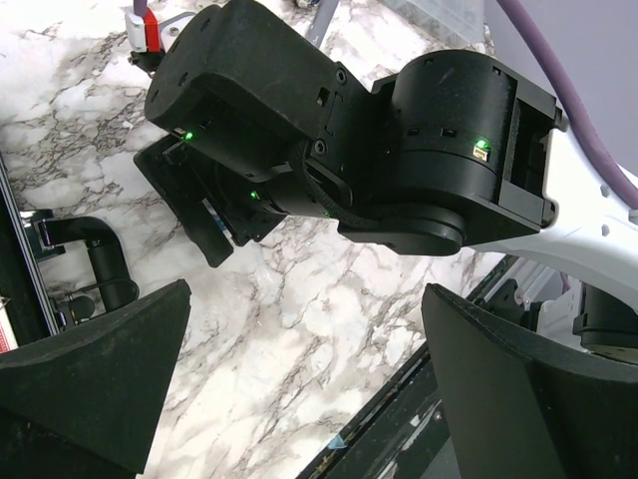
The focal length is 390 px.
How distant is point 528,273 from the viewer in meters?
0.732

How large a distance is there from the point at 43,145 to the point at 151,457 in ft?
0.913

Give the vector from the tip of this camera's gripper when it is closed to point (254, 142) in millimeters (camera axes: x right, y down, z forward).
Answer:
(-24, -64, 26)

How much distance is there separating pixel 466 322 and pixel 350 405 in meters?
0.408

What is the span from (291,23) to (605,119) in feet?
1.809

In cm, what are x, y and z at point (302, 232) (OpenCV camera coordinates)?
(-2.2, -1.4, 44.4)

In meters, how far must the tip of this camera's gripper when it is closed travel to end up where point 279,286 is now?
0.279

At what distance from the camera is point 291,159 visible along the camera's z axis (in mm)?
171

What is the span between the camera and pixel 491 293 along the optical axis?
0.657 meters

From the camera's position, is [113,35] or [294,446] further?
[294,446]

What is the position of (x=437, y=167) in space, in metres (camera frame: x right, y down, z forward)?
(0.044, -0.030, 0.150)

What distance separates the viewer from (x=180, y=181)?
26.9 cm

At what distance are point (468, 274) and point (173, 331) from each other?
0.564 m

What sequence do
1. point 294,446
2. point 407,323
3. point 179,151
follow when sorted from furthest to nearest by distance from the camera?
point 407,323, point 294,446, point 179,151

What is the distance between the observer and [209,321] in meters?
0.378

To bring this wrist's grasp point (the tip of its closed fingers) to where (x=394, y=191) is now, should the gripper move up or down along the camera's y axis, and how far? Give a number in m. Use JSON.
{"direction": "up", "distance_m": 0.040}

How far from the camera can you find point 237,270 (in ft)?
1.301

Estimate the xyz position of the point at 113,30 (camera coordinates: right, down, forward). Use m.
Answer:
(-0.182, -0.186, 0.337)

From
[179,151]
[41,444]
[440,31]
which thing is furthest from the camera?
[440,31]

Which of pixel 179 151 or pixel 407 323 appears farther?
pixel 407 323

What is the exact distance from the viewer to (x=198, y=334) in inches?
14.61

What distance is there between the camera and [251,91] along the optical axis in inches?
5.72

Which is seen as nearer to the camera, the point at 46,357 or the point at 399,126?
the point at 46,357

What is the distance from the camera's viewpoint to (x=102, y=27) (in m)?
0.332

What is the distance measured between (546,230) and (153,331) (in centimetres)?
16.1

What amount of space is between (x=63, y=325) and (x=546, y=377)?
0.300 m

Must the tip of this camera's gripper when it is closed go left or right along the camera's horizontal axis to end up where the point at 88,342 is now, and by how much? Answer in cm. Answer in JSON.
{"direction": "left", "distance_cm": 4.7}
